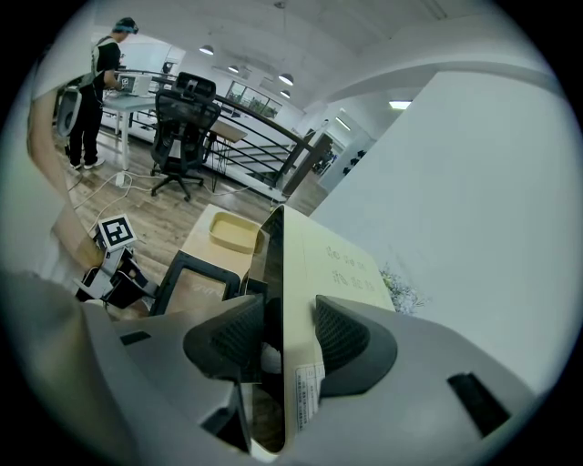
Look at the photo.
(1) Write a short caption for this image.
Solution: Gripper at a cream panel in an office
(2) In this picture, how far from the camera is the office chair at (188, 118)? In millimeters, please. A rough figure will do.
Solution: 852
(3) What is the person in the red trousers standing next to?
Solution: The person's trousers are black, not red, and they are standing next to a table.
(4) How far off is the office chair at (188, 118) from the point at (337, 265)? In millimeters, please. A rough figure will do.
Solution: 1596
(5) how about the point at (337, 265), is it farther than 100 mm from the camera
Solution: yes
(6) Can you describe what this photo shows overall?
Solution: A gripper with two dark, ridged fingers is at a pale cream panel in a bright indoor space with a wood-look floor. A yellow tray and a black-framed object sit nearby. In the background, a person stands at a table near a black office chair and a dark railing.
